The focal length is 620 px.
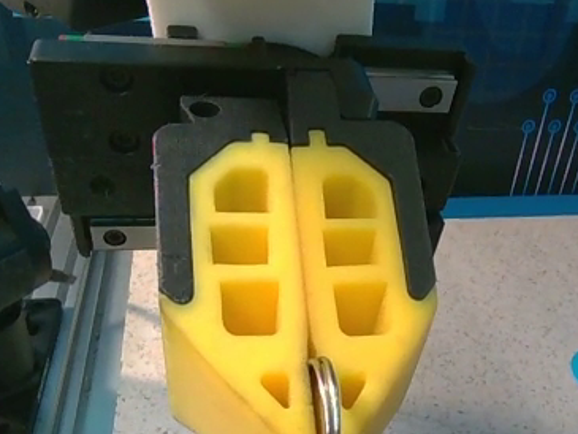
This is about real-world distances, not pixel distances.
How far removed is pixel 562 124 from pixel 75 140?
30.06 inches

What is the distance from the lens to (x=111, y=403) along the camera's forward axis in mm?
462

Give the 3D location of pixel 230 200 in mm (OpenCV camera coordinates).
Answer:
(-11, -3, 124)

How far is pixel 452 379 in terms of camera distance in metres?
0.487

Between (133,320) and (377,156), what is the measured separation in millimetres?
451

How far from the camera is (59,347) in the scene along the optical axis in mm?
506

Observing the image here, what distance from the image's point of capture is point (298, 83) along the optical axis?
139 mm

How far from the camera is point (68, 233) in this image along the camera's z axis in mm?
660

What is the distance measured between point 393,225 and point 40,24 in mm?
622

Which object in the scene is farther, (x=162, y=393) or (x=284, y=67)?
(x=162, y=393)

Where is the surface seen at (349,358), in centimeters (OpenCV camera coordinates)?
(1.1, 2.5, 10.6)

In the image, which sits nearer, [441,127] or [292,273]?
[292,273]

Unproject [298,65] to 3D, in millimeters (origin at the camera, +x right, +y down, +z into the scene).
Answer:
(2, -34, 144)

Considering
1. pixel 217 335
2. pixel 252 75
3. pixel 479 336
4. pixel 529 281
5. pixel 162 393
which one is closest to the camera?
pixel 217 335

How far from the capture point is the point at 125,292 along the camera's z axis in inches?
23.02

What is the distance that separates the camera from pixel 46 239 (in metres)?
0.424

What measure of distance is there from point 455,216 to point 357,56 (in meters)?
0.637

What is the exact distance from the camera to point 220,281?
110mm

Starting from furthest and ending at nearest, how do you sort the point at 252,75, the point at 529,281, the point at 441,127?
the point at 529,281 → the point at 441,127 → the point at 252,75

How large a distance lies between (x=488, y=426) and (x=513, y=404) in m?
0.036

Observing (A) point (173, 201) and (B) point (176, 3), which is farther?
(B) point (176, 3)

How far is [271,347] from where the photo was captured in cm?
10.4

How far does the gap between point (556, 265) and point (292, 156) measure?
603mm
